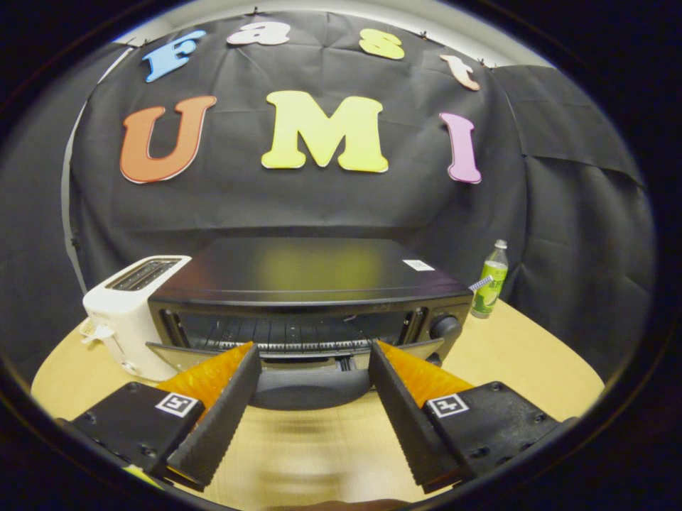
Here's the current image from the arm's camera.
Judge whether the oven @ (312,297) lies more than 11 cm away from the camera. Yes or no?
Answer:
Yes.
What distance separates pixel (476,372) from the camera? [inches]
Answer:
11.4 in.
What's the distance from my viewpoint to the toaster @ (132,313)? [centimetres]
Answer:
16.9 cm.
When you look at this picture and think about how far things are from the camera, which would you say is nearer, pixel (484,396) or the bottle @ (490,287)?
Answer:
Pixel (484,396).
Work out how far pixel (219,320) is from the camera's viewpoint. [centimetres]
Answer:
30.9 cm.
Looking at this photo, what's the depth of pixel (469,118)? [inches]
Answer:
26.1 in.
